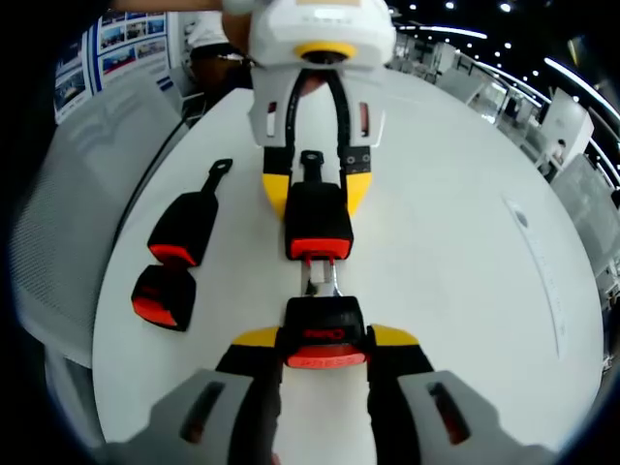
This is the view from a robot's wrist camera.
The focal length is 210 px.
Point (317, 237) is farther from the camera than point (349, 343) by 39 mm.
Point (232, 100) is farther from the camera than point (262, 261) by 249 mm.
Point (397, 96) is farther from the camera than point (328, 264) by 369 mm.
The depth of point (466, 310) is 140 mm.
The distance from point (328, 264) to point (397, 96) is 661 mm.
